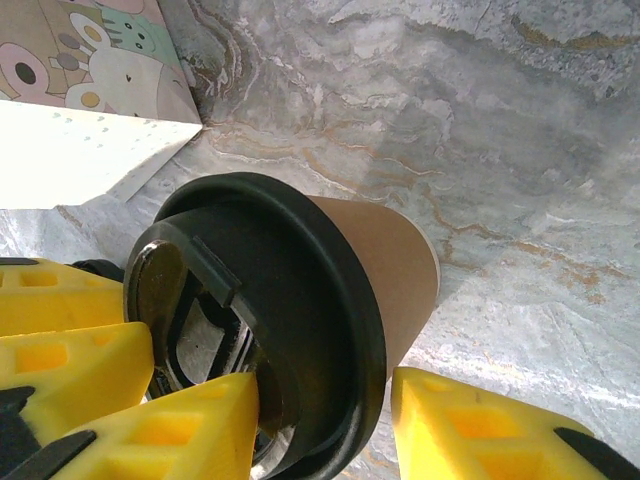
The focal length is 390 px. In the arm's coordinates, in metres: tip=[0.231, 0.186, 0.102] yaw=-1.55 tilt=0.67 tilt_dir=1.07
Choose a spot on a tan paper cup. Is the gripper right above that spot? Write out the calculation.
Tan paper cup: at (385, 261)
Where the gripper would land: (325, 388)
Error right in the picture ≈ 0.002 m
Error up in the picture ≈ 0.026 m
Picture right, in the arm's axes = (cos(yaw), sin(yaw)) = (cos(-1.55), sin(-1.55)) = (0.021, -1.000)
Picture up, in the arm's axes = (-sin(yaw), cos(yaw)) = (1.000, 0.021)
Move = error right · picture right + error up · picture up = 0.002 · (0.021, -1.000) + 0.026 · (1.000, 0.021) = (0.026, -0.001) m
Goal = tip + move = (0.231, 0.186) + (0.026, -0.001) = (0.257, 0.185) m
Distance to move = √(0.026² + (-0.001)²) = 0.026 m
Lined up (within 0.02 m)? 0.026 ≥ 0.02, so no
